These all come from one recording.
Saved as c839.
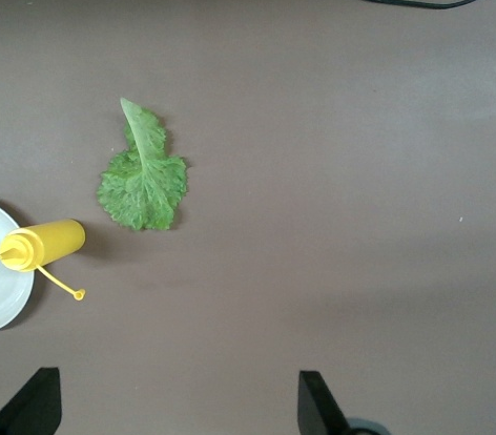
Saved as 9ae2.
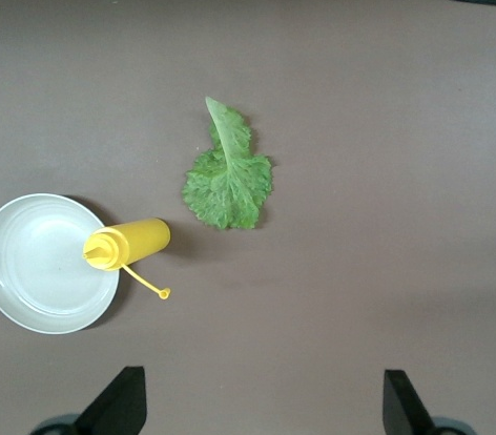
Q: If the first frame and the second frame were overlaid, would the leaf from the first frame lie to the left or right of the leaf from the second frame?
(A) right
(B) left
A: B
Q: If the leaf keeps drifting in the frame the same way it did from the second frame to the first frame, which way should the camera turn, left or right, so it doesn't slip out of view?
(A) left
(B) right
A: A
